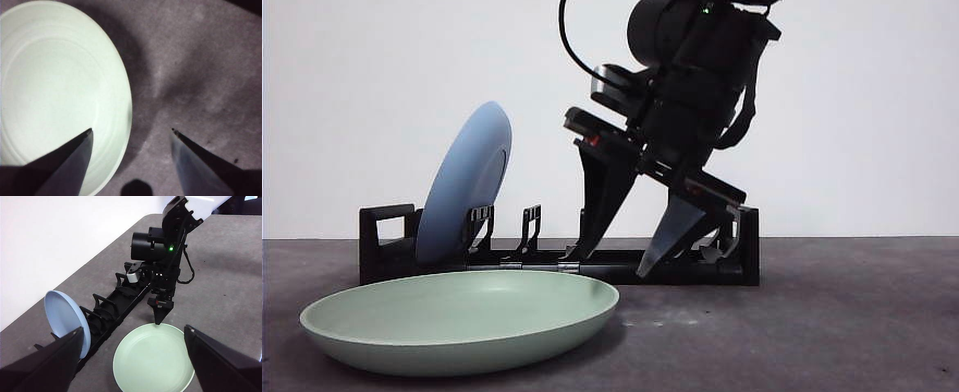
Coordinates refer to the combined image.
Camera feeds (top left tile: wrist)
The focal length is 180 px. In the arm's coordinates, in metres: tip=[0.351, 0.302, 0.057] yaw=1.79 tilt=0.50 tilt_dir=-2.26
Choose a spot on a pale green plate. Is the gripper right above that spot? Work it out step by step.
Pale green plate: pixel (52, 90)
Spot straight below the gripper: (147, 125)
Error right in the picture ≈ -0.105 m
Error up in the picture ≈ 0.035 m
Picture right, in the arm's axes = (cos(yaw), sin(yaw)) = (cos(1.79), sin(1.79)) = (-0.217, 0.976)
Picture up, in the arm's axes = (-sin(yaw), cos(yaw)) = (-0.976, -0.217)
Move = error right × picture right + error up × picture up = -0.105 × (-0.217, 0.976) + 0.035 × (-0.976, -0.217) = (-0.011, -0.110) m
Target = tip + move = (0.351, 0.302) + (-0.011, -0.110) = (0.340, 0.192) m
Length of the move = √((-0.011)² + (-0.110)²) = 0.111 m
Lined up (within 0.02 m)? 0.111 ≥ 0.02, so no
